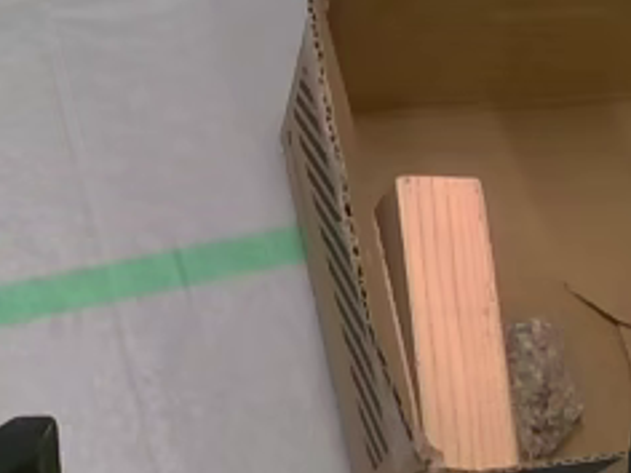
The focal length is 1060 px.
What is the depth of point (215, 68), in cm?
51.9
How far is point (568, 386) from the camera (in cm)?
44.1
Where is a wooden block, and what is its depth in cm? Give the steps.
Location: (431, 220)
Endpoints: (426, 176), (470, 470)
Apparent size = √((470 − 426)² + (470 − 176)²) = 297 px
True size ≈ 11.7 cm
Depth = focal length × true size / apparent size = 1060 × 11.7 / 297 = 41.8 cm
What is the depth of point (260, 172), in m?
0.50
